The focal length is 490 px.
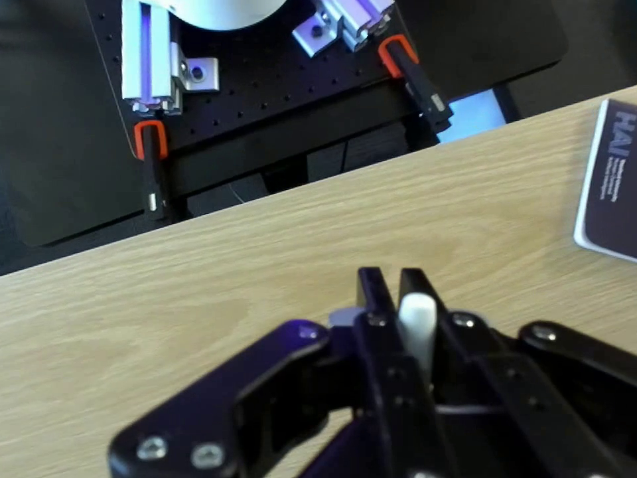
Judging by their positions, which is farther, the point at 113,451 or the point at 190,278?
the point at 190,278

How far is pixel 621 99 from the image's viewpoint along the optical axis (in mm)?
451

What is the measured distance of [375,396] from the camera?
0.091m

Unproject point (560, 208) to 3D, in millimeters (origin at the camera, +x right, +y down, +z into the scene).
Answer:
(212, -27, 433)

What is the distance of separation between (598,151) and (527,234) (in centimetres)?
9.3

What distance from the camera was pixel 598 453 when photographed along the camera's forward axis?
2.96 inches

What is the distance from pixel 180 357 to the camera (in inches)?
16.34

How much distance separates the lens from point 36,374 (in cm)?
41.3

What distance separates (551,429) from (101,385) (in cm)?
41.1

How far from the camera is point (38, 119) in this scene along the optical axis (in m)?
0.501

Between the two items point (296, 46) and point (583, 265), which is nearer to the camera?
point (583, 265)

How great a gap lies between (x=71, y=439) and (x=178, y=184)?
0.252m

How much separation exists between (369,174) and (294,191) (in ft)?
0.229

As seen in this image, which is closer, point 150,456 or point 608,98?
point 150,456

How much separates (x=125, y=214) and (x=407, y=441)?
18.43 inches

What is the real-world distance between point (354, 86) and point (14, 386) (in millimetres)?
422

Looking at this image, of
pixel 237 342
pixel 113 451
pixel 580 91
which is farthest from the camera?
pixel 580 91

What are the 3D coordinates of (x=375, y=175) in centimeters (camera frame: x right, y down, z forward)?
(5.1, -5.7, 43.9)

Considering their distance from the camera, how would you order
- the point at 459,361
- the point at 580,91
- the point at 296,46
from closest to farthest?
the point at 459,361
the point at 296,46
the point at 580,91

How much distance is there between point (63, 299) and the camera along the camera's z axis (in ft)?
1.384

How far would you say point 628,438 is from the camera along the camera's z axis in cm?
10.4

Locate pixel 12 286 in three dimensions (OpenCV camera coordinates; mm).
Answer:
(-270, 42, 424)

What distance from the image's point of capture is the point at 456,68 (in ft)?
1.692
